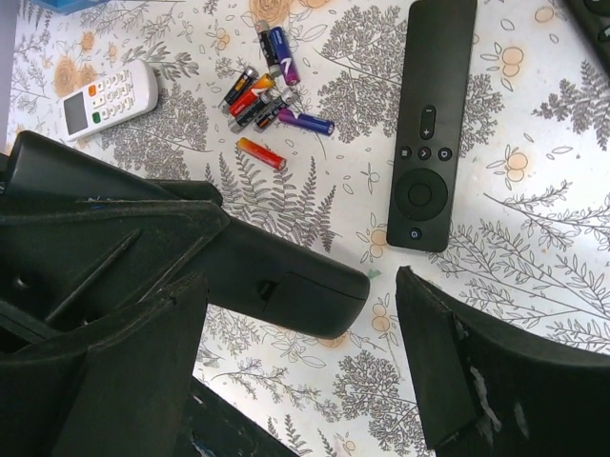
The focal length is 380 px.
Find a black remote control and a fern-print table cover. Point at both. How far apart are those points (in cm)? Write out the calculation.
Black remote control: pixel (441, 24), depth: about 21.6 cm
Fern-print table cover: pixel (526, 257), depth: about 21.6 cm
Offset in the image plane: about 14.5 cm
Depth offset = 21.6 - 21.6 = 0.0 cm
Straight-line distance = sqrt(offset in the image plane^2 + depth offset^2) = sqrt(14.5^2 + 0.0^2) = 14.5 cm
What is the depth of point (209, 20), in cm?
31.3
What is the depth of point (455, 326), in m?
0.092
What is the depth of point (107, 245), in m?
0.151
